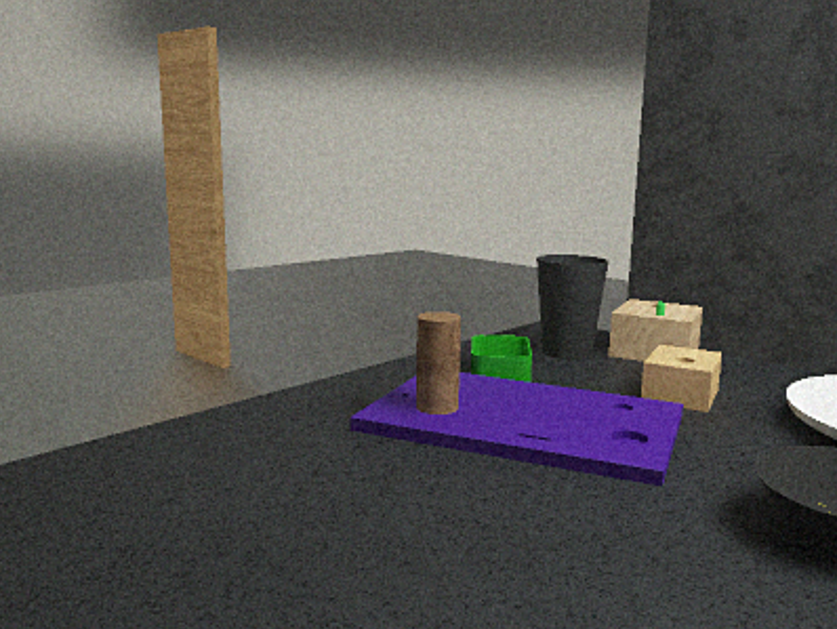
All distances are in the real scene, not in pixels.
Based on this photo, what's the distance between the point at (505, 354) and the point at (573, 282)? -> about 8.9 centimetres
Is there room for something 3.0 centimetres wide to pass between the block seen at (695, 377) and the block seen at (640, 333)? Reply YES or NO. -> YES
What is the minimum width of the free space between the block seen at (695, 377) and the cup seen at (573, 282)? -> about 7.8 centimetres
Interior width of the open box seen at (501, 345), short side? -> about 4.7 centimetres
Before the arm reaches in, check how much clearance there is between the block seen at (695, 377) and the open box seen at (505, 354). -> about 9.2 centimetres
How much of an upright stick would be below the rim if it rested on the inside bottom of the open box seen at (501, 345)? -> about 2.2 centimetres
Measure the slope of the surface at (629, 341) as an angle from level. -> about 90 degrees
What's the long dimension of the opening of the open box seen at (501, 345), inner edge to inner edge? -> about 6.7 centimetres
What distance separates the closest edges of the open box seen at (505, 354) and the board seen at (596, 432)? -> about 0.8 centimetres
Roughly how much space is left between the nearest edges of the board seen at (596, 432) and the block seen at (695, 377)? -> about 1.9 centimetres
